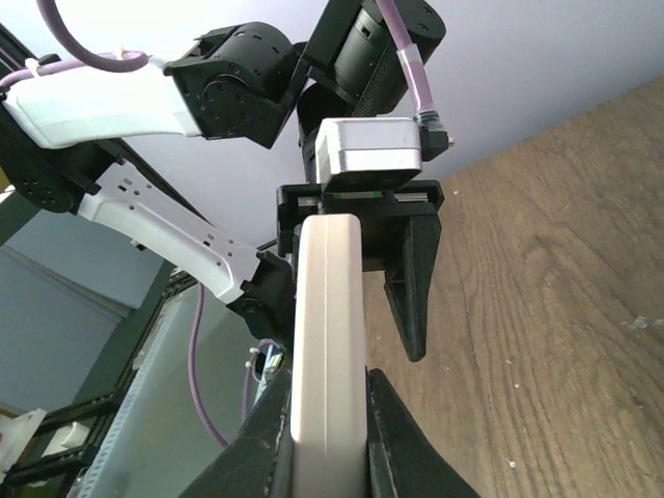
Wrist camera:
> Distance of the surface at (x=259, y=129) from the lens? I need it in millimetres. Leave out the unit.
285
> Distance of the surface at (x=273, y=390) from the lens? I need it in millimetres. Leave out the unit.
80
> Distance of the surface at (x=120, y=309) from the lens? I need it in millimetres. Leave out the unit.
3421
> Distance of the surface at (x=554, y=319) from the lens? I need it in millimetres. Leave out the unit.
395
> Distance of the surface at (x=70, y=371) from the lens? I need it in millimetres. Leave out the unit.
3046
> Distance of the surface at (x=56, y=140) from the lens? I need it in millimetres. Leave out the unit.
362
